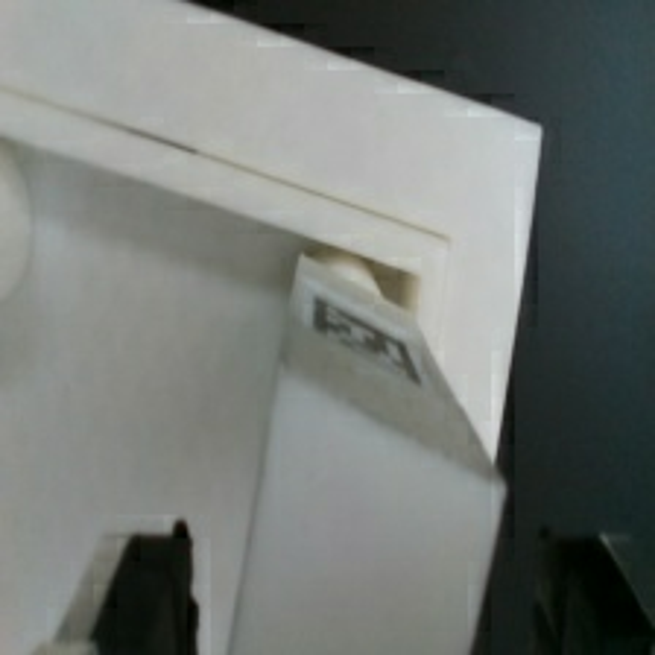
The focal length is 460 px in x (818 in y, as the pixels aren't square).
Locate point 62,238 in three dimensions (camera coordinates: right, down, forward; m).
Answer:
(-0.084, -0.015, 0.145)

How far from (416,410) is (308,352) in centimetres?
1.5

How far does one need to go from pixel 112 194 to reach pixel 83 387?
0.037m

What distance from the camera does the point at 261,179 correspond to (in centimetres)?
11.9

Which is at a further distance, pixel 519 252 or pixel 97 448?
pixel 97 448

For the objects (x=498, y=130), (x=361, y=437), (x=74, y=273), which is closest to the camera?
(x=361, y=437)

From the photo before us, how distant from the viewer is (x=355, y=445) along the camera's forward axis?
6.1 centimetres

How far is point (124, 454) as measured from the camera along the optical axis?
0.502ft

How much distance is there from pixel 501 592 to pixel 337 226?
0.101 metres

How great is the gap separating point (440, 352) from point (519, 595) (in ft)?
0.245

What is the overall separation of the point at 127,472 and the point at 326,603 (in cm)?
11.2

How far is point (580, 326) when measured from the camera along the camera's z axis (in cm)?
15.6

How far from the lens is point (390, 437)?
0.061m

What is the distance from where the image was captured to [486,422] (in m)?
0.128

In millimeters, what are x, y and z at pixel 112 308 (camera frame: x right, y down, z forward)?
(-70, -2, 148)

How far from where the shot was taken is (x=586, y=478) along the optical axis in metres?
0.162

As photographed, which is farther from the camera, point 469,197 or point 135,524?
point 135,524

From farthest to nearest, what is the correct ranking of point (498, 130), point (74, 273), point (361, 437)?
point (74, 273) > point (498, 130) > point (361, 437)

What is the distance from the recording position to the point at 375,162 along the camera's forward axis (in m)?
0.120

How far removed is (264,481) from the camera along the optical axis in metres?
0.062

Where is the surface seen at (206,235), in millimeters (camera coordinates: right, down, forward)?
(-40, -15, 146)

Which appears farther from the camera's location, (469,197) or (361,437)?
(469,197)

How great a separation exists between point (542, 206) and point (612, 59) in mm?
33
